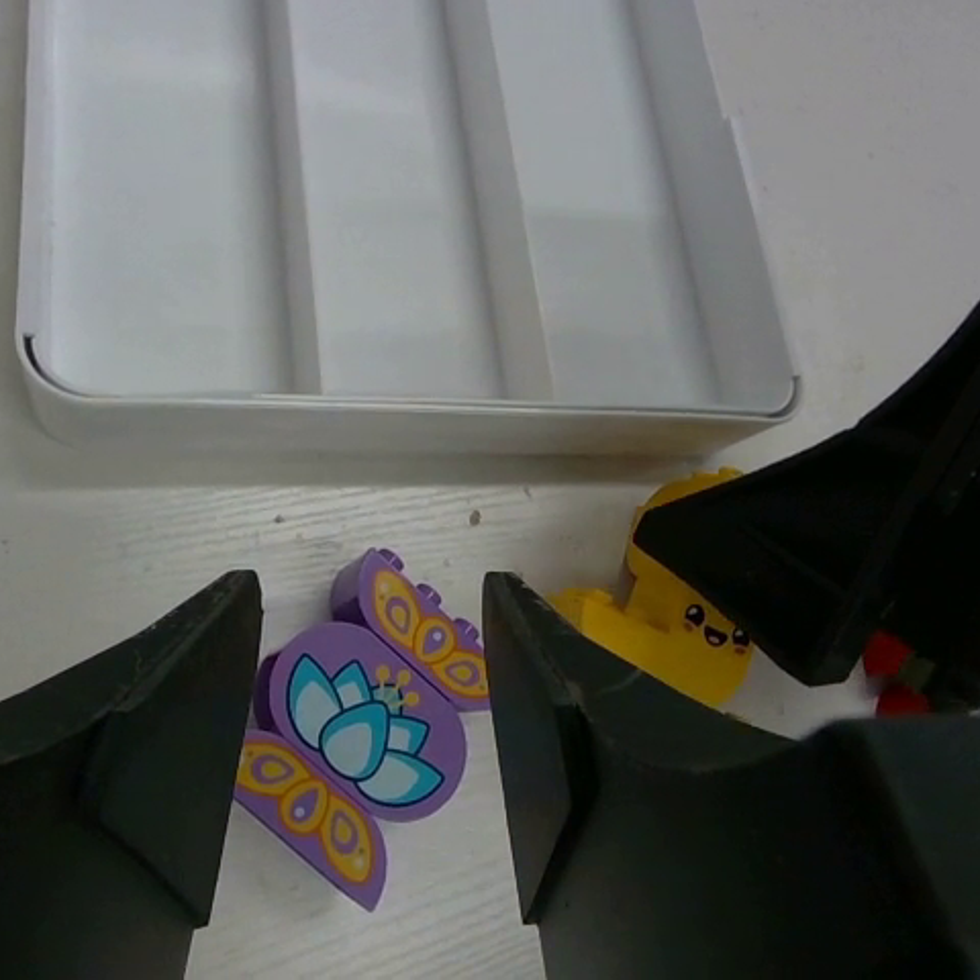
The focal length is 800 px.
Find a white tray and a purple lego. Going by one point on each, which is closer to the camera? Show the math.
White tray: at (360, 225), depth ≈ 29.8 cm
Purple lego: at (337, 693), depth ≈ 22.2 cm
Depths: 22.2 < 29.8
Answer: purple lego
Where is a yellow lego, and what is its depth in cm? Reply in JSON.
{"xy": [668, 631], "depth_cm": 25.7}
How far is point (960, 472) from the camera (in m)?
0.177
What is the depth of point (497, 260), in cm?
30.9
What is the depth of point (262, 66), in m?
0.302
